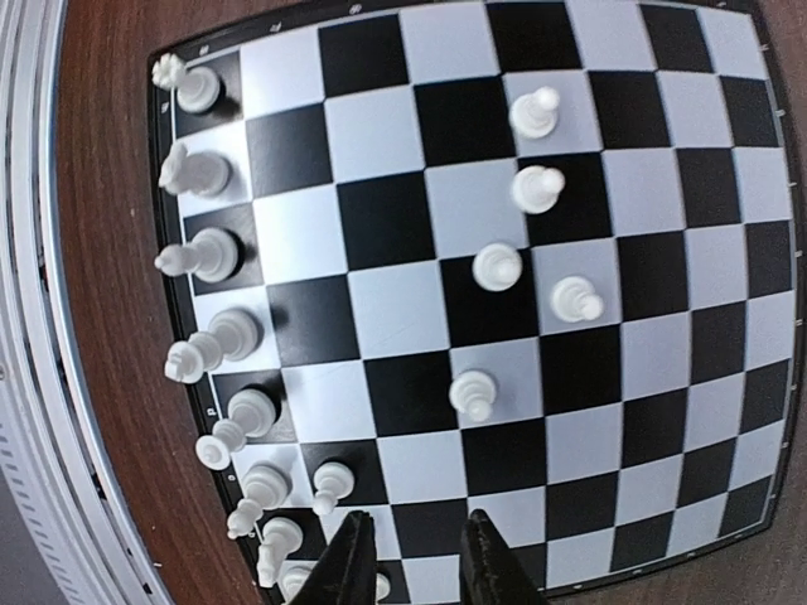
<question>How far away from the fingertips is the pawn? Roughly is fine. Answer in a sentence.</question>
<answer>Distance from the claw tips to the pawn is estimated at 0.07m.</answer>
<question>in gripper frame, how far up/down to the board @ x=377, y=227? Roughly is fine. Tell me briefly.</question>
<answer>You'd move 0.05m up.</answer>
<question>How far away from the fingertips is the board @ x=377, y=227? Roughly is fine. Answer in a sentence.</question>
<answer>Distance from the claw tips to the board is estimated at 0.10m.</answer>
